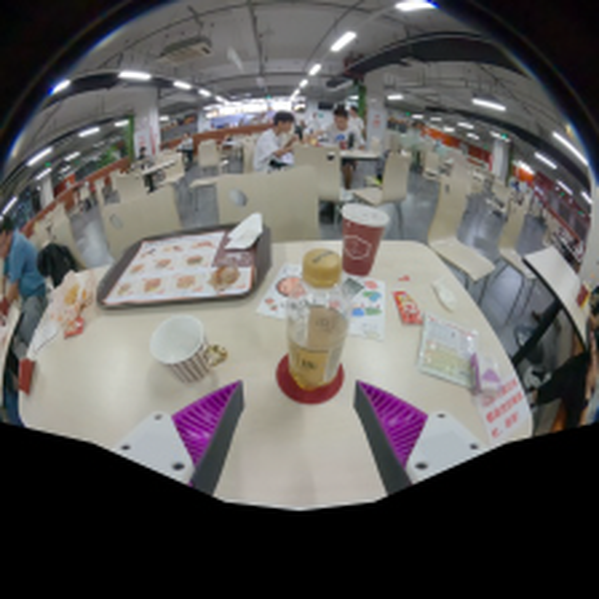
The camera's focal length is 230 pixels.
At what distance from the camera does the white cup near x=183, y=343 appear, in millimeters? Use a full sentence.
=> The range from the camera to the white cup near x=183, y=343 is 312 mm.
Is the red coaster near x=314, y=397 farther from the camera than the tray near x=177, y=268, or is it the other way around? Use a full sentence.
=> Between the tray near x=177, y=268 and the red coaster near x=314, y=397, the one that lies farther from the camera is the tray.
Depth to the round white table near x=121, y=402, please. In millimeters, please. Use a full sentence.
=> Seen from the camera, the round white table near x=121, y=402 lies at a depth of 241 mm.
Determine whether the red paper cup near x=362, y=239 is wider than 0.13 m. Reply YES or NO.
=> NO
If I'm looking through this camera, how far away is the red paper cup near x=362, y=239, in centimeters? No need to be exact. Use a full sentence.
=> The red paper cup near x=362, y=239 has a depth from the camera of 40 cm.
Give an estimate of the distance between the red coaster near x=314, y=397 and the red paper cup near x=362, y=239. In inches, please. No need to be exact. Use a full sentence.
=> The distance separating the red coaster near x=314, y=397 and the red paper cup near x=362, y=239 is roughly 11 in.
